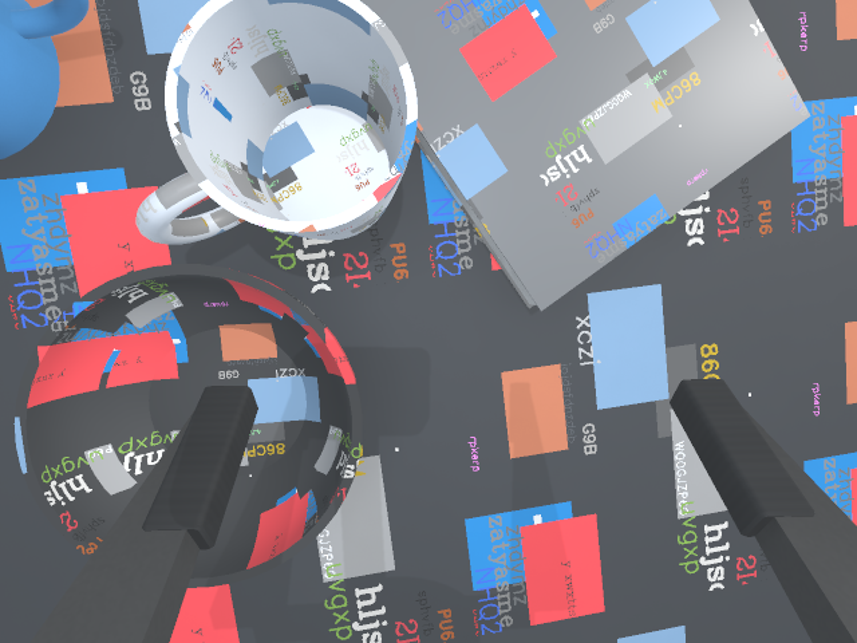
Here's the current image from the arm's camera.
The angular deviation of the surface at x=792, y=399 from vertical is 90 deg.
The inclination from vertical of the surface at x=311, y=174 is 90 deg.
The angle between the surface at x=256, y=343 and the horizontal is 0 deg.
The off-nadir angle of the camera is 8 deg.
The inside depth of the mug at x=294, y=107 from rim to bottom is 8.1cm.
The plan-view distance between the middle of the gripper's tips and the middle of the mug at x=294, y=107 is 8.6cm.
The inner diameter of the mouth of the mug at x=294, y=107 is 6.8cm.
